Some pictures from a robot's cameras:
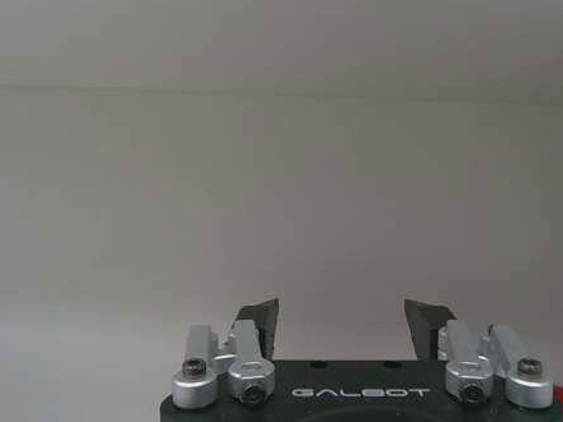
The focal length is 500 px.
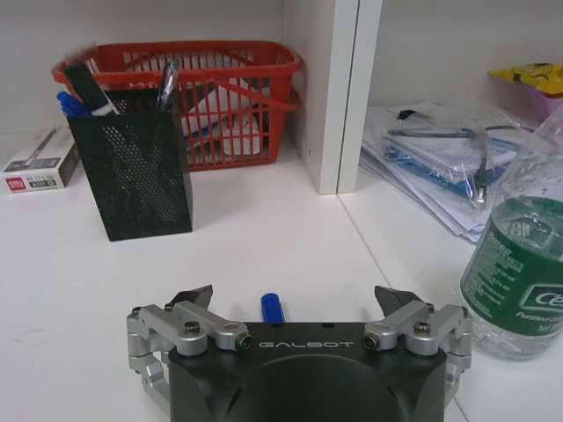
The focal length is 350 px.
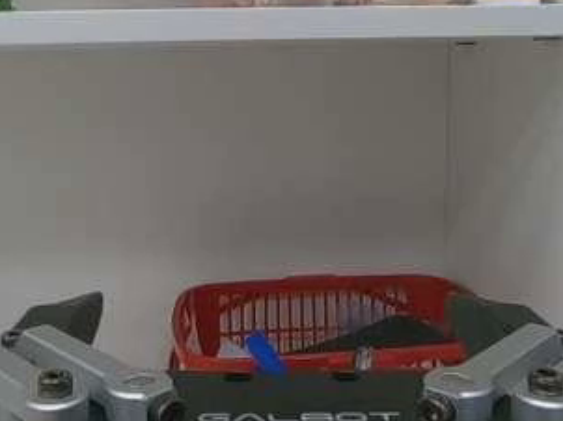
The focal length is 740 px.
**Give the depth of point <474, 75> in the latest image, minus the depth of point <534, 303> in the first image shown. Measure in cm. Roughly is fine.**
24

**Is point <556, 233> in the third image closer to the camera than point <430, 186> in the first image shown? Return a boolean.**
False

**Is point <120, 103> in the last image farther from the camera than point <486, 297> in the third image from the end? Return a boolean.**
True

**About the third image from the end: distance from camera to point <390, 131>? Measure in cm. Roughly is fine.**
40

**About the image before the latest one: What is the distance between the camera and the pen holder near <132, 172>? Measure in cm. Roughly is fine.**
27

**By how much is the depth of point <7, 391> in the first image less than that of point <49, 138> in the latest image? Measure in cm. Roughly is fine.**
19

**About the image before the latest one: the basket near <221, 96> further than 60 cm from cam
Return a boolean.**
False

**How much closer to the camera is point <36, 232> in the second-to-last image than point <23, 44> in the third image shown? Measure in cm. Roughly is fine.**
8

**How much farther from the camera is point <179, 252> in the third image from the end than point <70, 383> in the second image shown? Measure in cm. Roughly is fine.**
22

